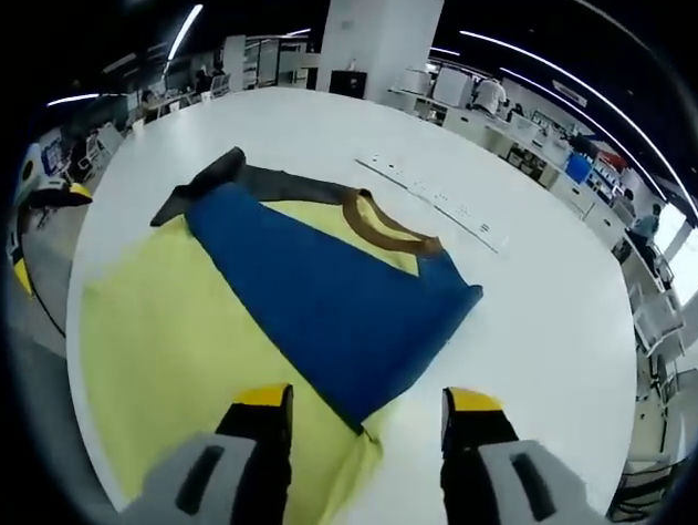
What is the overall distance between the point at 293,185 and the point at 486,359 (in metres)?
0.323

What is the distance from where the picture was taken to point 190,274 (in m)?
0.200

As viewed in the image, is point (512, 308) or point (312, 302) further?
point (512, 308)

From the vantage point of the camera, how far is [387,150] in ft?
1.548

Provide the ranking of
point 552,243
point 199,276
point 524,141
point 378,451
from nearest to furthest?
point 378,451
point 199,276
point 552,243
point 524,141

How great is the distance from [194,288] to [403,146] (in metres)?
0.519

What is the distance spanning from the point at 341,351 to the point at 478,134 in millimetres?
2243

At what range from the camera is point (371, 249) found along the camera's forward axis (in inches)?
9.66

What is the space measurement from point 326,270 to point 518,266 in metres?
0.266

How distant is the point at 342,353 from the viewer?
0.166m

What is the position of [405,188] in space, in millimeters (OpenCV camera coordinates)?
(90, -120, 357)

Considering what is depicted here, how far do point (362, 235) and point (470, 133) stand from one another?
212.7 cm

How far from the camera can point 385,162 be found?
419 millimetres

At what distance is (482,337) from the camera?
0.191m

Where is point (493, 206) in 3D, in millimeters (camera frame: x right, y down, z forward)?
(273, -112, 375)

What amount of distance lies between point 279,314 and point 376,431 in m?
0.118

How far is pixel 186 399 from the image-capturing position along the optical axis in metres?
0.124

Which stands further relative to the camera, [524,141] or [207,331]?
[524,141]

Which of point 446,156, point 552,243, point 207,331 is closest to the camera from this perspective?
point 207,331

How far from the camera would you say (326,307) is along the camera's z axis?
19.2cm

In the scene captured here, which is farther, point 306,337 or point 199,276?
point 199,276

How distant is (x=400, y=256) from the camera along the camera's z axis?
240 mm

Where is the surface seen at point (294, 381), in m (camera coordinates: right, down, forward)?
(-0.040, 0.085, 0.149)
